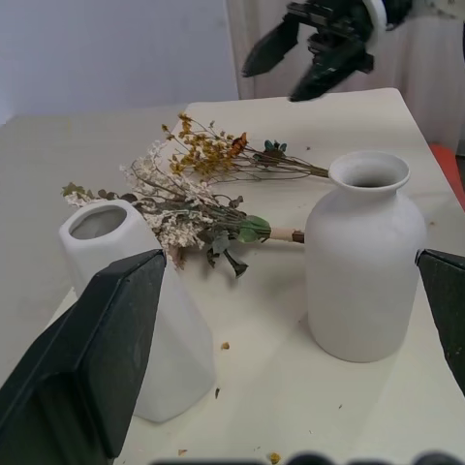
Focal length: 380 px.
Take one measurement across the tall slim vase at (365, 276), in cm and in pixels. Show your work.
True size ≈ 13.5 cm
Opposite edges: (365, 152), (365, 361)
Size in the image = 361 - 152 = 209 px
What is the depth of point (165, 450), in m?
0.222
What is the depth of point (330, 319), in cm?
24.3
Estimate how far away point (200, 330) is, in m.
0.236
